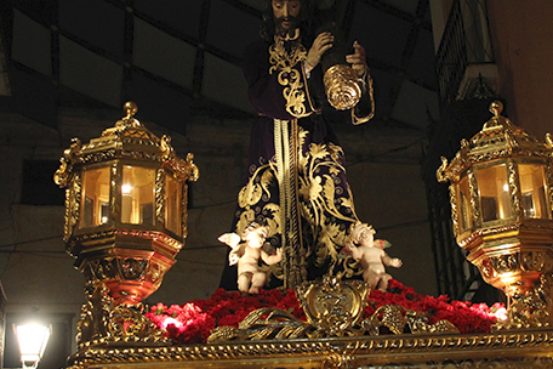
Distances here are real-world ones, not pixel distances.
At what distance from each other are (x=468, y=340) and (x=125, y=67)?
315 inches

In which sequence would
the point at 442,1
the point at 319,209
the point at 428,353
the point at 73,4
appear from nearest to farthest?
the point at 428,353 → the point at 319,209 → the point at 442,1 → the point at 73,4

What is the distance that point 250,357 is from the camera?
3.00m

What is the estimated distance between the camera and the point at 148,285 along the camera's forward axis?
3.25 m

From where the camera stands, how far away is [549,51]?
20.0 ft

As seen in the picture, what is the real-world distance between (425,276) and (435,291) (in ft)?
2.16

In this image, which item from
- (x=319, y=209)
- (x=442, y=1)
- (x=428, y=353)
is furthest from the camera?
(x=442, y=1)

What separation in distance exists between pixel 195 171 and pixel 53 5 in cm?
699

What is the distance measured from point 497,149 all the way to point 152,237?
120cm

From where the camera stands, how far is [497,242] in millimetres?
3226

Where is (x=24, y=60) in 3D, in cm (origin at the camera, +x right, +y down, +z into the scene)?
(-267, -133, 1086)

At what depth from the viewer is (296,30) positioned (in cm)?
409

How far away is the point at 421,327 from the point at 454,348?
14 cm

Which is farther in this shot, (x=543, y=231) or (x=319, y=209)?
(x=319, y=209)

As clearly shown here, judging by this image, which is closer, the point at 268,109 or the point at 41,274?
the point at 268,109

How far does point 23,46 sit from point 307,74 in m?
7.31

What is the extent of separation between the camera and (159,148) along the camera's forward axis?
3.41 meters

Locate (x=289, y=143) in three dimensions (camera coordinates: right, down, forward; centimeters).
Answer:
(5, -16, 399)

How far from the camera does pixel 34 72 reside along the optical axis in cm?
1103

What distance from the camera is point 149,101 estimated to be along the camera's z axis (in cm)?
1099

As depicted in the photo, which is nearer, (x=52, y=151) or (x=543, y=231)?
(x=543, y=231)

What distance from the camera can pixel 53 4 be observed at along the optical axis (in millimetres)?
10089

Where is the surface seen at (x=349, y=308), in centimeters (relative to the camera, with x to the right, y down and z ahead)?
(23, 39, 312)
